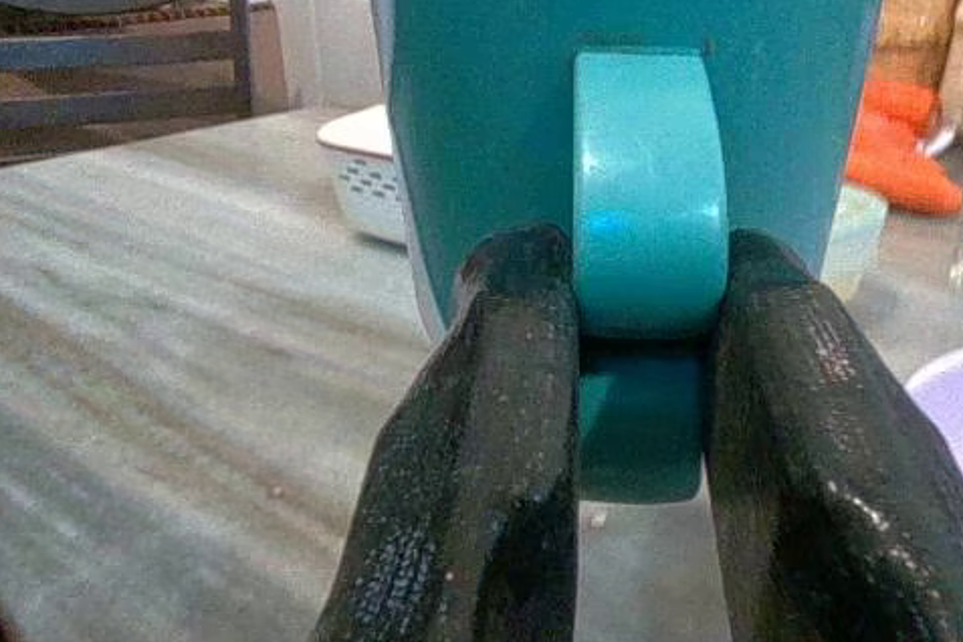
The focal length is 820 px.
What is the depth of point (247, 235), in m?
0.422
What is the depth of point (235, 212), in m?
0.451
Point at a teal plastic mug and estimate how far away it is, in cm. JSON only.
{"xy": [632, 144], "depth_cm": 8.2}
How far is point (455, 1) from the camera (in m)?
0.097
